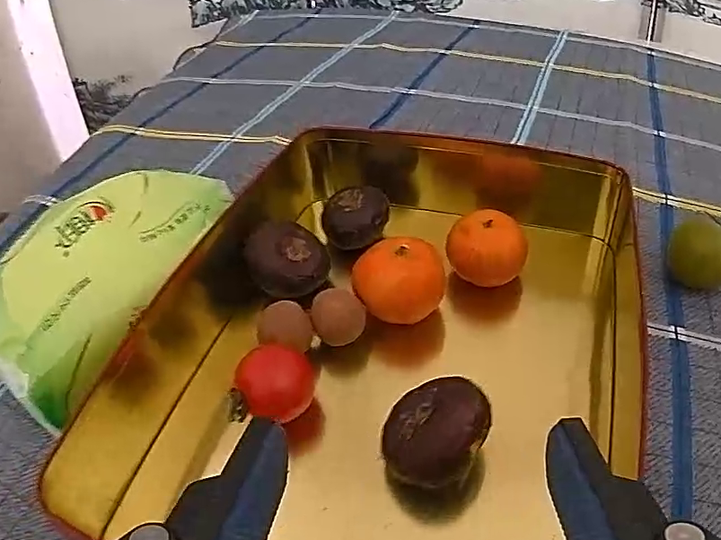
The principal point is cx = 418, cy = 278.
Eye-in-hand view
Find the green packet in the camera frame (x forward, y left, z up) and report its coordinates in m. (0.190, 0.142, -0.003)
